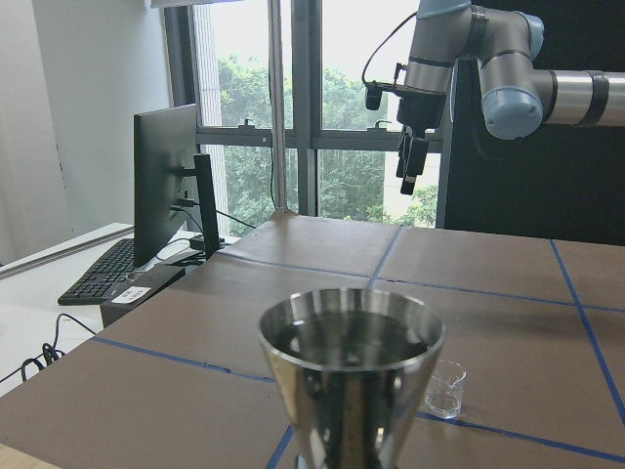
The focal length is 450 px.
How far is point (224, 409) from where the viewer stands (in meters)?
0.601

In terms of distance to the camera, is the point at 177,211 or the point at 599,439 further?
the point at 177,211

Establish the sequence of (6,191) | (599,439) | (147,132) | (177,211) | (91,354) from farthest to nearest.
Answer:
(6,191) > (177,211) > (147,132) > (91,354) > (599,439)

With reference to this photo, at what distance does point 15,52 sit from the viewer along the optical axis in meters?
2.005

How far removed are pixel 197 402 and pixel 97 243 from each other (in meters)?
1.051

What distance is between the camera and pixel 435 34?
26.41 inches

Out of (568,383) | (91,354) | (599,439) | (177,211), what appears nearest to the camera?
(599,439)

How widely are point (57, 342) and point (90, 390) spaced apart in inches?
14.41

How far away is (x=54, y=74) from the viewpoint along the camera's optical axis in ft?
6.751

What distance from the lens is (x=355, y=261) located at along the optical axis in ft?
3.590

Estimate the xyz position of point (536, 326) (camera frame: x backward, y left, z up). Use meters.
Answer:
(-0.799, -0.394, -0.158)

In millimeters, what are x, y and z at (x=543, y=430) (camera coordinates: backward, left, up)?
(-563, -286, -240)

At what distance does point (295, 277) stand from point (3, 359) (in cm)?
59.7

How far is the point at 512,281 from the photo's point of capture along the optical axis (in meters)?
0.975

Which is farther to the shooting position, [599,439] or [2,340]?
[2,340]

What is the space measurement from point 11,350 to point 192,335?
1.416ft

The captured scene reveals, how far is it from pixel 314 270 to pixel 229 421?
502 millimetres

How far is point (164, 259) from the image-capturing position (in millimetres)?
1309

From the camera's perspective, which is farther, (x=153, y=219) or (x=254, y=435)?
(x=153, y=219)

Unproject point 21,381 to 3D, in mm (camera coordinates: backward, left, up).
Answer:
(-802, 516, -257)

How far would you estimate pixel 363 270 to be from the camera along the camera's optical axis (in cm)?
104.2

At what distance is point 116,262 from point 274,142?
57.9 centimetres

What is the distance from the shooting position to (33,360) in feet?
2.522
